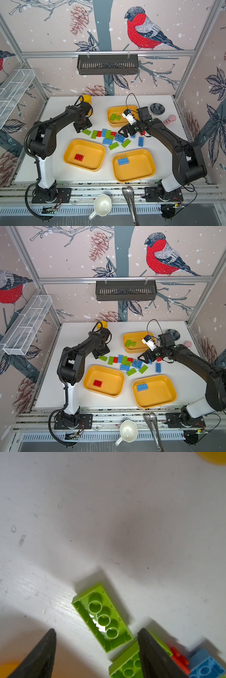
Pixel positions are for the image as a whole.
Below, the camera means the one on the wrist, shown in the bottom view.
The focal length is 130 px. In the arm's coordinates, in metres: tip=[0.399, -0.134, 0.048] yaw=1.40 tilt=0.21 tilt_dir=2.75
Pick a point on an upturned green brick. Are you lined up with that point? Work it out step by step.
Upturned green brick: at (102, 618)
Going straight down, the gripper lands at: (94, 612)
Offset right in the image ~ 0.008 m
Offset up in the image ~ -0.008 m
Image right, in the arm's axes = (cos(yaw), sin(yaw)) = (cos(1.40), sin(1.40)) = (0.170, 0.985)
Image up, in the arm's axes = (-sin(yaw), cos(yaw)) = (-0.985, 0.170)
Move = offset right * image right + offset up * image up = 0.008 * (0.170, 0.985) + (-0.008) * (-0.985, 0.170) = (0.009, 0.007) m
Goal = tip + move = (0.399, -0.134) + (0.009, 0.007) = (0.408, -0.127) m
Distance to move = sqrt(0.009**2 + 0.007**2) = 0.011 m
Lined up (within 0.02 m)? 0.011 < 0.02, so yes
